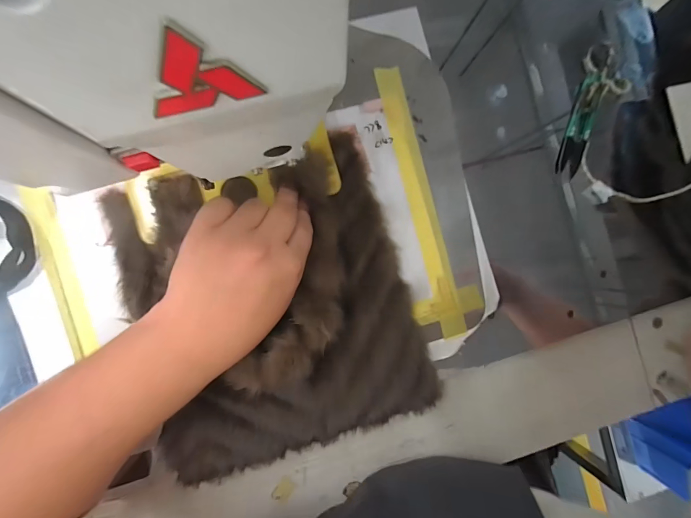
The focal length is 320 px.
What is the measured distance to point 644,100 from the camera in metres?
0.441

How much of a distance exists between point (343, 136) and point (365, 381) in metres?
0.225

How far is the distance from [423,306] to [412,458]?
0.163 m

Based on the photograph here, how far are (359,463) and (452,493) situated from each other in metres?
0.091

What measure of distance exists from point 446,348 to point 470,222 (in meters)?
0.128

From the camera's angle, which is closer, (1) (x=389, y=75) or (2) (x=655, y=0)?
(1) (x=389, y=75)

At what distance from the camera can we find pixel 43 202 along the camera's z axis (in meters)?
0.280

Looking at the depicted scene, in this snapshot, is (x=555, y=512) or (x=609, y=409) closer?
(x=555, y=512)

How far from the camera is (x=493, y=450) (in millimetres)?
327

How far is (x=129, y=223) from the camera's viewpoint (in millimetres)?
277

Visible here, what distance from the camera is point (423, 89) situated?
12.42 inches

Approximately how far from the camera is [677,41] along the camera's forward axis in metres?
0.366

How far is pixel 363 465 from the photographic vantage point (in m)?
0.323

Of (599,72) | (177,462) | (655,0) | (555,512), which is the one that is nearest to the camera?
(555,512)

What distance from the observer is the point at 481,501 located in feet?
0.854

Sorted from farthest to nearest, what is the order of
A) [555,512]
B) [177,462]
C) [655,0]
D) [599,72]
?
[655,0] → [599,72] → [177,462] → [555,512]

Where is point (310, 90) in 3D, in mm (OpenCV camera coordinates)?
(-13, -64, 122)

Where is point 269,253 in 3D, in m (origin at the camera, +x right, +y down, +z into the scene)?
(-0.051, -0.004, 0.218)

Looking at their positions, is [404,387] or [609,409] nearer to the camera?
[404,387]

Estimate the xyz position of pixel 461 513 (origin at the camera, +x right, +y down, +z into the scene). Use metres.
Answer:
(0.091, 0.200, 0.250)

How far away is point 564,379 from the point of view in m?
0.350

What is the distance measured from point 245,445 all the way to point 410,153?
0.312 m

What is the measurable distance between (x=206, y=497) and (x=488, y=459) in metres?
0.286
